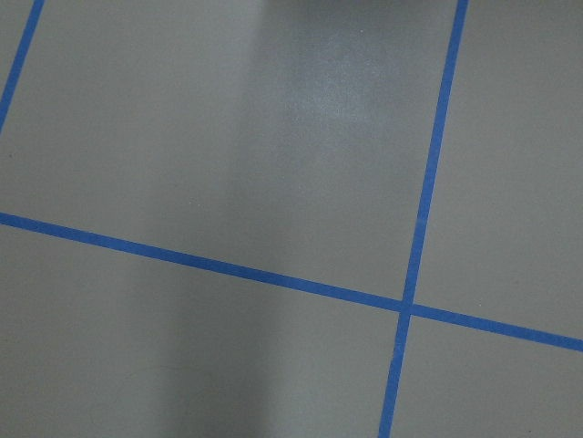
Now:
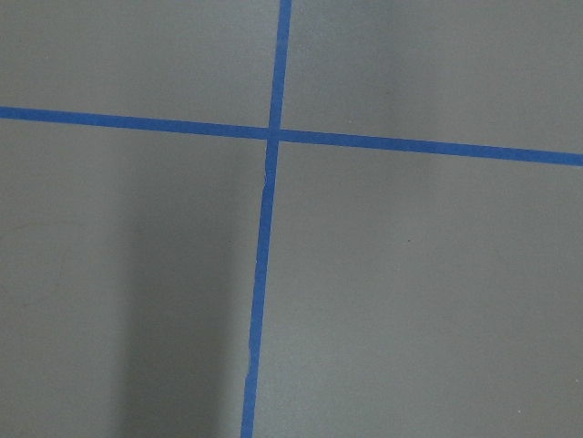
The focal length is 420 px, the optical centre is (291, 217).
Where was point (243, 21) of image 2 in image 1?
[387, 196]
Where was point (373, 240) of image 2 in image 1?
[495, 426]
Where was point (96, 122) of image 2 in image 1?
[236, 274]
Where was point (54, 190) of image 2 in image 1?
[187, 336]
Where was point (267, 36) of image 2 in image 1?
[408, 212]
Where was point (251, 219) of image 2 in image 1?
[377, 390]
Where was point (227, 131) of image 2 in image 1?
[361, 299]
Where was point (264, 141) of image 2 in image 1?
[396, 313]
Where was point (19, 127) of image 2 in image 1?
[162, 269]
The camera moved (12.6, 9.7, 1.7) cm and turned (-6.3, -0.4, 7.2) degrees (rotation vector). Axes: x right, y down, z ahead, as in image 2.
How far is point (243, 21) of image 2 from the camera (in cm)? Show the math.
Same point in image 1: (387, 196)
Lens distortion: small
Without the rotation = (387, 196) rotated by (6.3, 0.4, -7.2) degrees = (385, 137)
Parallax in x = 385 − 243 = 142 px
Pixels from centre = 385 − 291 = 94 px
Depth = (focal length × move right − pixels from centre × move ahead) ÷ parallax = (420 × 12.6 − 94 × 1.7) ÷ 142 = (5292 − 159.8) ÷ 142 = 5132.2 ÷ 142 = 36.1 cm
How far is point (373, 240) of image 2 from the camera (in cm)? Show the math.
Same point in image 1: (495, 426)
Lens distortion: small
Without the rotation = (495, 426) rotated by (6.3, 0.4, -7.2) degrees = (511, 346)
Parallax in x = 511 − 373 = 138 px
Pixels from centre = 511 − 291 = 220 px
Depth = (focal length × move right − pixels from centre × move ahead) ÷ parallax = (420 × 12.6 − 220 × 1.7) ÷ 138 = (5292 − 374) ÷ 138 = 4918 ÷ 138 = 35.6 cm
